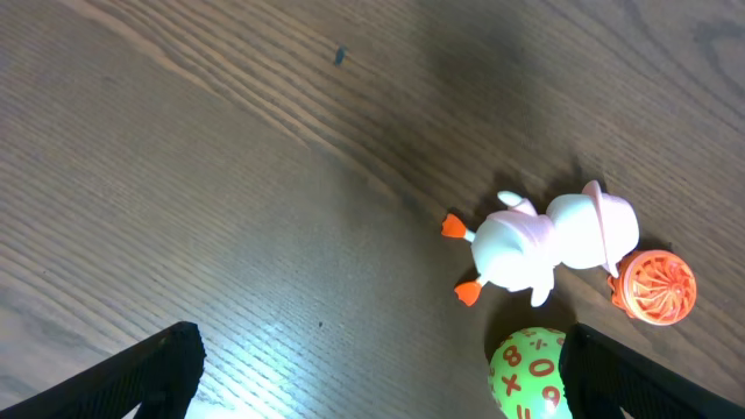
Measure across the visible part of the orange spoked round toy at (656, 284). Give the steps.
Real span ≈ 5.5 cm
Opposite edges: (631, 317), (678, 256)
Span in pixels = sqrt((678 - 631)^2 + (317 - 256)^2) = 77 px
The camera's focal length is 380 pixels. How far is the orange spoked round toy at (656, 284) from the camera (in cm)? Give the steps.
Depth = focal length * real span / span in pixels = 380 * 5.5 / 77 = 27.1 cm
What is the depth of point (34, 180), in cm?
25.9
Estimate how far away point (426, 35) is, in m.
0.291
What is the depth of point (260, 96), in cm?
27.7
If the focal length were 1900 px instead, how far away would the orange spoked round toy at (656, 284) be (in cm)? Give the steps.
Depth = focal length * real span / span in pixels = 1900 * 5.5 / 77 = 135.7 cm
